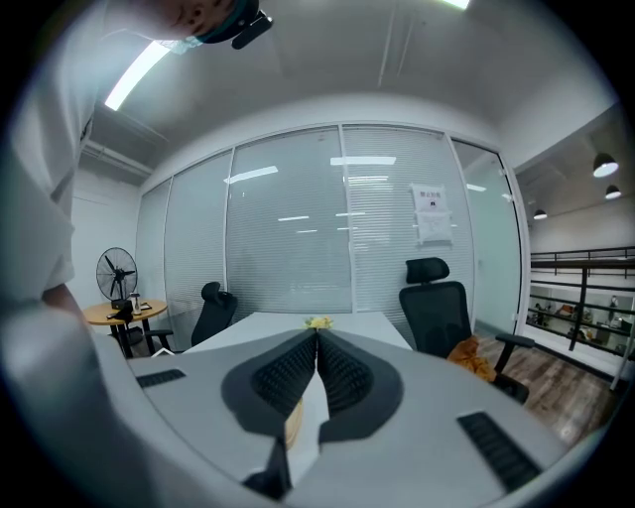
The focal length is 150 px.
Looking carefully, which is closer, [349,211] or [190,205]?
[349,211]

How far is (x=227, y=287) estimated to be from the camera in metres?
1.212

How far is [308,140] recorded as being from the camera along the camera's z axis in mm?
1190

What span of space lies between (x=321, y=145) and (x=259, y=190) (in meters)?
0.694

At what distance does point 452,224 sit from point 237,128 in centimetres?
243.3

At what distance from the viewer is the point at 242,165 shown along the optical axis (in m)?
1.261

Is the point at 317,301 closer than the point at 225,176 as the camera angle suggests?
Yes

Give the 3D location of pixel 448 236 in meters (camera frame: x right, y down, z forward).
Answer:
(1.076, -0.141, 1.005)

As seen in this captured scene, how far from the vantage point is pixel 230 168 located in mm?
1274

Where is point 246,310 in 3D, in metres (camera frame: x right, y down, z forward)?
(-0.628, 0.490, 1.178)

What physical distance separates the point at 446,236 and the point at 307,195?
120.3cm

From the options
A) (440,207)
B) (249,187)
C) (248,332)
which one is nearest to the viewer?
(248,332)

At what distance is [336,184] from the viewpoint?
1130 mm

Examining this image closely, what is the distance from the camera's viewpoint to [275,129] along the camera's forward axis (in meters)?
1.244

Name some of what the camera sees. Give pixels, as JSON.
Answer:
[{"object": "tray", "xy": [294, 423]}]

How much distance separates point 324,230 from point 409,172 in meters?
0.896

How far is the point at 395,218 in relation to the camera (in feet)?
3.511

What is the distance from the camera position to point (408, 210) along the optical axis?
1.060m
